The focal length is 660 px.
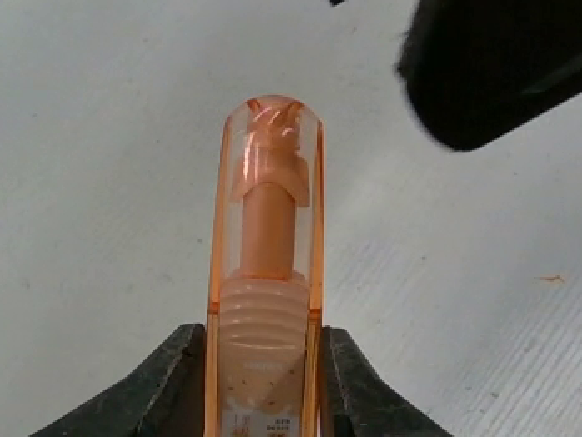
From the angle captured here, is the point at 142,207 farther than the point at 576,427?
Yes

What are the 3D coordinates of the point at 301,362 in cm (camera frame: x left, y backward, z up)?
(-0.2, -13.5, -3.0)

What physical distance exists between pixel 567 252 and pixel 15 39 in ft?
1.03

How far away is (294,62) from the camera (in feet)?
1.18

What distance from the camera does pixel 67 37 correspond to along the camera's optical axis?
369mm

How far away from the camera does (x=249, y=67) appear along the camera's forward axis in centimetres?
35.8

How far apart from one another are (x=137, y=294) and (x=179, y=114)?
98 mm

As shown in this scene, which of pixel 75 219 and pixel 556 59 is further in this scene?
pixel 75 219

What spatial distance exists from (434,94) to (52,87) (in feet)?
1.05

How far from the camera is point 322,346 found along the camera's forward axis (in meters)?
0.14

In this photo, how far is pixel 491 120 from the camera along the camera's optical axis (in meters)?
0.08

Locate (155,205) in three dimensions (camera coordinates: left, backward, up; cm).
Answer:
(6.9, -33.4, 0.6)

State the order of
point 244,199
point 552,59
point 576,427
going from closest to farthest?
point 552,59 → point 244,199 → point 576,427

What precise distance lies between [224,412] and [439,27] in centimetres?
9.3

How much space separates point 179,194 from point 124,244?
3.7 centimetres

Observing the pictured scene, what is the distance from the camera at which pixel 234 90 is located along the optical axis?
354mm

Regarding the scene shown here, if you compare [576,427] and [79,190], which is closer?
[576,427]

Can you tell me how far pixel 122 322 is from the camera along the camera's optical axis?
12.38 inches

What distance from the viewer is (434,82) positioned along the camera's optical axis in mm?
77

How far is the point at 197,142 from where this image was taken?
0.34m

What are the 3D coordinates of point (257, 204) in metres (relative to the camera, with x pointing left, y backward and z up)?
(0.007, -0.133, 0.003)

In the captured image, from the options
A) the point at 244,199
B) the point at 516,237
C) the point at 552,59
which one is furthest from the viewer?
the point at 516,237
